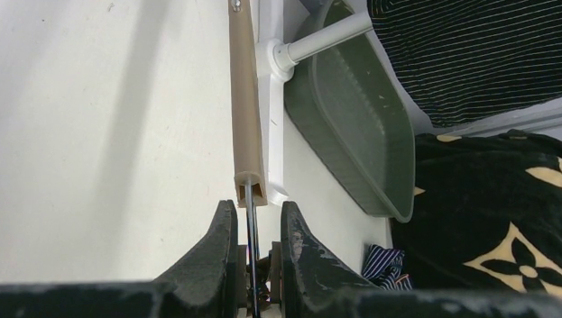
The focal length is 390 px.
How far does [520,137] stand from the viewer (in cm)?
77.5

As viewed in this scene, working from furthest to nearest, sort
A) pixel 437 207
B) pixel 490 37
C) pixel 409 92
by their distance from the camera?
pixel 437 207 → pixel 409 92 → pixel 490 37

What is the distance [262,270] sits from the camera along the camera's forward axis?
0.398 feet

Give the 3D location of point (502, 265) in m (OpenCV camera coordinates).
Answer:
(0.345, 0.167, 0.615)

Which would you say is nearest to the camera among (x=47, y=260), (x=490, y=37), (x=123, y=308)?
(x=123, y=308)

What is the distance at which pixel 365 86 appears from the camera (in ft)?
2.405

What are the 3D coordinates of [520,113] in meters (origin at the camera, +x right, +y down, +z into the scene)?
(0.521, -0.098, 0.859)

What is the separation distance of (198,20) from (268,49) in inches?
3.68

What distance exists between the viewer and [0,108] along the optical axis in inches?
9.50

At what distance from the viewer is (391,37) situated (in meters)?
0.357

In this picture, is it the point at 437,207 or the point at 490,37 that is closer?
the point at 490,37

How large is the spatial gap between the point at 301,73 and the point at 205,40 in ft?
0.422

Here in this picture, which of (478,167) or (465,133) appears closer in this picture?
(478,167)

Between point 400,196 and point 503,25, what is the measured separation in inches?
16.48

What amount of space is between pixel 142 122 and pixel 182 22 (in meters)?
0.127

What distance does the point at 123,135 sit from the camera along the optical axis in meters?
0.311

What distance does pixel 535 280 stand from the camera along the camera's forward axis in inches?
23.37

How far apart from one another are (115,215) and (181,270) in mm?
233

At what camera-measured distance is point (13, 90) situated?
250 mm

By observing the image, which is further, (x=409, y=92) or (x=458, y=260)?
(x=458, y=260)

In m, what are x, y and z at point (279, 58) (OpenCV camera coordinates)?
(-0.003, -0.122, 0.472)

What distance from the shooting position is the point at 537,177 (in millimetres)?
678

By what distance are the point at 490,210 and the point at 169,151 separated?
55.4cm
